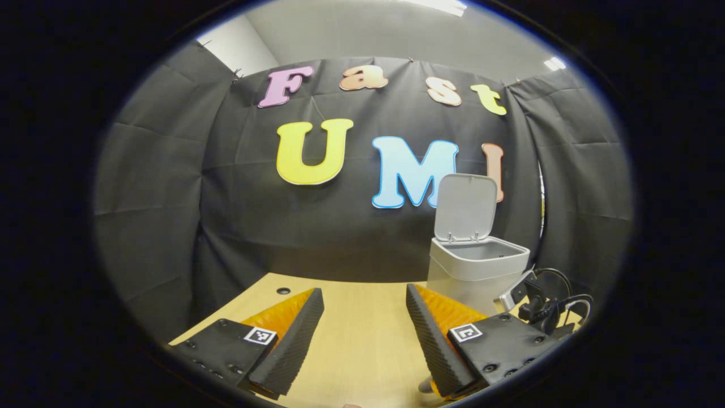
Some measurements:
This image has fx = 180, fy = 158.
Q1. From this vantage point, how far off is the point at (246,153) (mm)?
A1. 692

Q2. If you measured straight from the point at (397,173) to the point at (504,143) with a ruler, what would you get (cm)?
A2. 73.3

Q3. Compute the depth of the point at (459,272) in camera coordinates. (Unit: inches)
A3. 12.0

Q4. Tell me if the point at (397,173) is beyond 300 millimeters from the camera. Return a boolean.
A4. True

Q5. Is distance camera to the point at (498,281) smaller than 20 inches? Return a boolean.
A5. True

